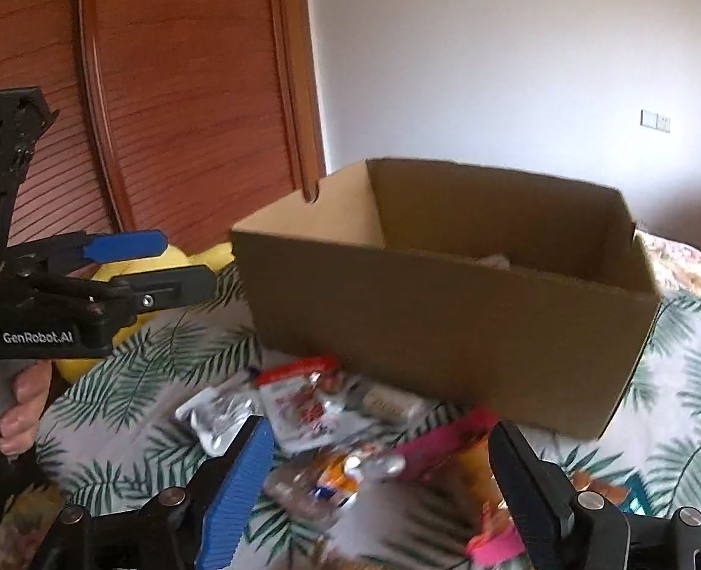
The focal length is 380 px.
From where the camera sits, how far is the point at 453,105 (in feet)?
6.204

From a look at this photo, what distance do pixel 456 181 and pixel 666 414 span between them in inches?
12.98

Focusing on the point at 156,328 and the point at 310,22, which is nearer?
the point at 156,328

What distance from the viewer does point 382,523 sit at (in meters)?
0.192

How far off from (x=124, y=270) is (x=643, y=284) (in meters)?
0.837

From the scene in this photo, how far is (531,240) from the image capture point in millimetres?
397

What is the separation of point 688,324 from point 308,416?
412mm

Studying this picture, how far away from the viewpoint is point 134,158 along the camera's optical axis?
0.803 metres

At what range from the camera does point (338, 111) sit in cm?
225.4

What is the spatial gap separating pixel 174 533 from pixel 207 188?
1.107 m

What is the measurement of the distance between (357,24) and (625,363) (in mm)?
2363

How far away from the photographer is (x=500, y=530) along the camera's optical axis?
158 millimetres

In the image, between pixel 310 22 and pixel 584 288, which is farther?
pixel 310 22

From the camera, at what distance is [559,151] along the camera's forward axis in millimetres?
1709

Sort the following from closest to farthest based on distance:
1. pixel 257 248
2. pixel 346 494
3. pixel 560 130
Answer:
1. pixel 346 494
2. pixel 257 248
3. pixel 560 130

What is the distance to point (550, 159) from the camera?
1.761m

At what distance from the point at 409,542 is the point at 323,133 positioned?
2.510 m

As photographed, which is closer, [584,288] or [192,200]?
[584,288]

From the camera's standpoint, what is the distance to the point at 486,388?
0.238m

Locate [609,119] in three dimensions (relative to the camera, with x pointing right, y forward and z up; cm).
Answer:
(130.5, 146.8, 90.6)

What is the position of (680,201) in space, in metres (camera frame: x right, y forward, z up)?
(1.763, 1.414, 0.526)

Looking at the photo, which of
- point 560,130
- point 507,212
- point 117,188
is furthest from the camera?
point 560,130

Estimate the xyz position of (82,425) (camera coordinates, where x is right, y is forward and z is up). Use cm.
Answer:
(-26.8, 28.0, -12.7)
